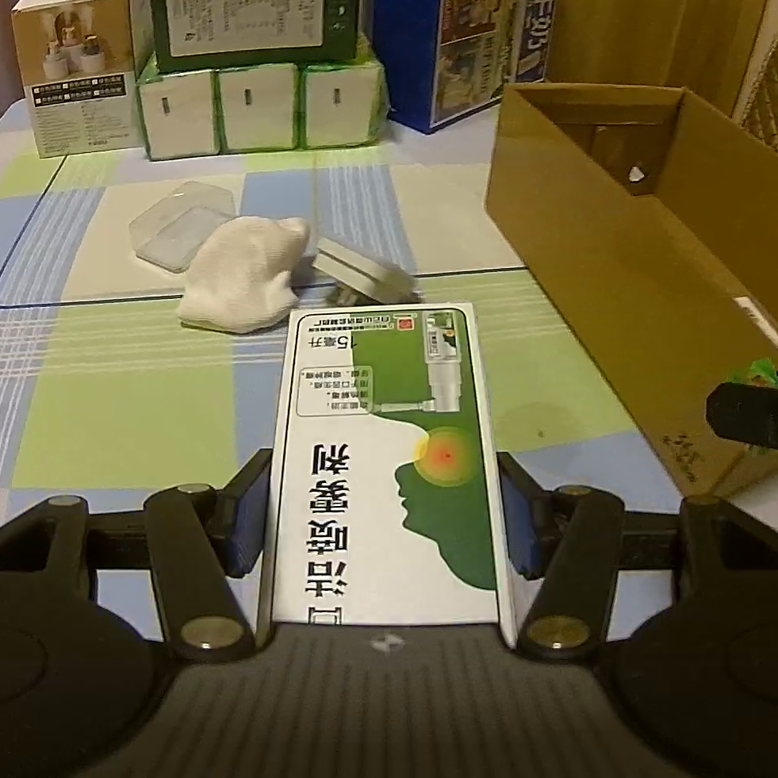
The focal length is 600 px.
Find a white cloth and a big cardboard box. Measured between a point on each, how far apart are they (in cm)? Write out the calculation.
White cloth: at (241, 269), depth ≈ 41.6 cm
Big cardboard box: at (690, 258), depth ≈ 29.5 cm
Offset in the image plane ≈ 27.0 cm
Depth offset = 41.6 − 29.5 = 12.1 cm
Total distance = √(offset in the image plane² + depth offset²) = √(27.0² + 12.1²) = 29.6 cm
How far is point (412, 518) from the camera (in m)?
0.125
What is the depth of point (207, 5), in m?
0.487
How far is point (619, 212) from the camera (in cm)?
34.7
